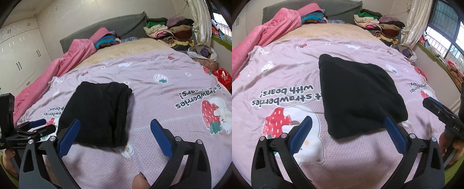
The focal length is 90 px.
Operator: How far from the camera would you say the black garment located at column 358, row 93 is? Use cm. Just the number.
Robot: 17.7
Operator: Estimate how far from the lens the pink strawberry-print bedspread located at column 275, row 75 is. Use cm. Just the number.
Robot: 22.6
Operator: What's the range from the camera to point column 310, row 101? Use cm. Just the number.
Robot: 20.9
Operator: Depth reading at point column 368, row 78? Use cm. Just the number.
Robot: 22.7
Operator: Is point column 407, row 42 in front of point column 317, row 147, as seen from the camera? (Y/N)
Robot: N
Operator: Quick sanity check: point column 360, row 19 more than 70 cm out from the camera? (Y/N)
Robot: Y
